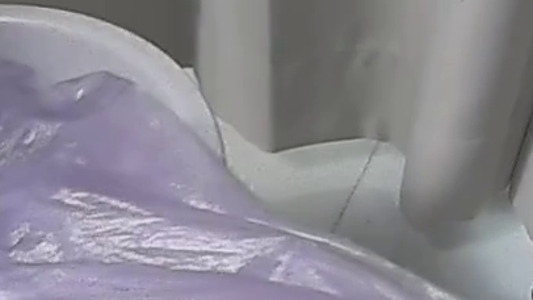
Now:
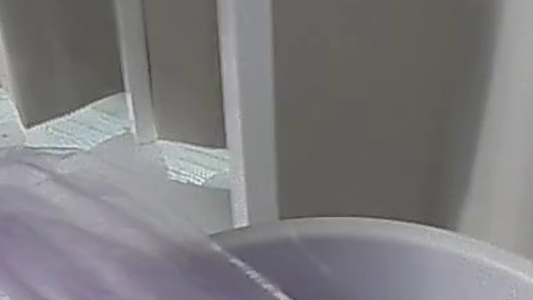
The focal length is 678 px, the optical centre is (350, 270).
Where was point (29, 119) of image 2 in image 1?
out of view
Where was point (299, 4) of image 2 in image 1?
out of view
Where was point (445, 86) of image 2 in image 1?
out of view
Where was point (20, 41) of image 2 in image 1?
out of view
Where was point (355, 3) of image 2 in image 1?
out of view
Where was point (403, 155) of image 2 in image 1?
out of view
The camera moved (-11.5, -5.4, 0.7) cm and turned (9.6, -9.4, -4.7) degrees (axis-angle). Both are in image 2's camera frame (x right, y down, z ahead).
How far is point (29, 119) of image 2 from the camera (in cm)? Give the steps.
Match in image 1: out of view, so can't triangulate
Depth by eye ≈ 77.1 cm
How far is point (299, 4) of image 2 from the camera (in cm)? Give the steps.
Match in image 1: out of view, so can't triangulate
Depth by eye ≈ 46.6 cm
